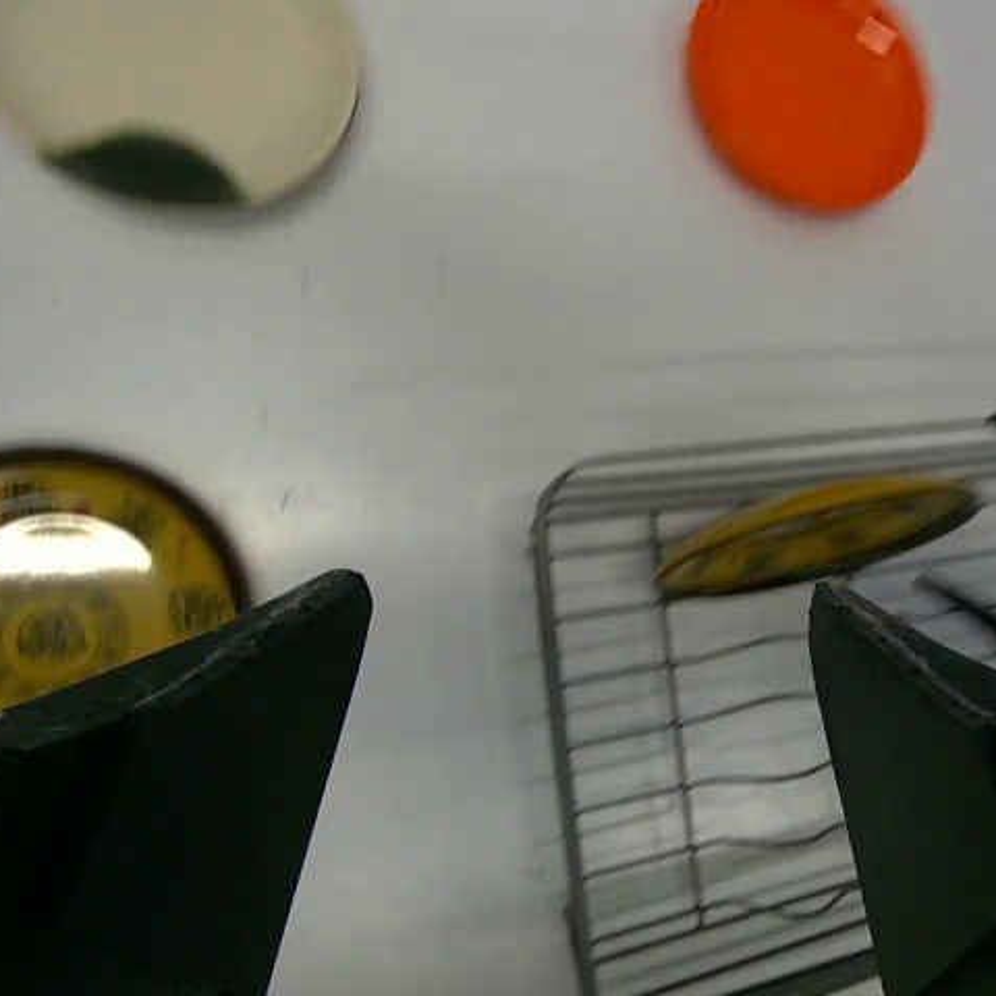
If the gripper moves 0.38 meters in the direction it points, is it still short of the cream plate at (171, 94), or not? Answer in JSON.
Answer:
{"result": false}
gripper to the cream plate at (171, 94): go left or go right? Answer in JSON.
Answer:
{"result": "left"}
